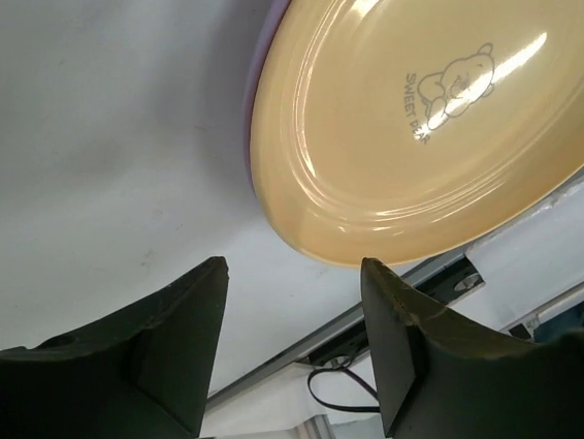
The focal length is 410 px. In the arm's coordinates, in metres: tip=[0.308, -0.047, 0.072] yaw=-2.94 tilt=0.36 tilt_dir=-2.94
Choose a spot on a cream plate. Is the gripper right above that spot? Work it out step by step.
Cream plate: pixel (429, 98)
Where the gripper would land: (271, 219)
Gap right in the image ≈ 0.082 m
Gap up in the image ≈ 0.022 m
Image right, in the arm's axes = (cos(yaw), sin(yaw)) = (cos(-2.94), sin(-2.94)) = (-0.980, -0.200)
Image up, in the arm's axes = (-sin(yaw), cos(yaw)) = (0.200, -0.980)
Move = gap right × image right + gap up × image up = 0.082 × (-0.980, -0.200) + 0.022 × (0.200, -0.980) = (-0.076, -0.038) m
Goal = tip + move = (0.308, -0.047) + (-0.076, -0.038) = (0.232, -0.085) m
Distance to move = √((-0.076)² + (-0.038)²) = 0.085 m
Lined up (within 0.02 m)? 0.085 ≥ 0.02, so no
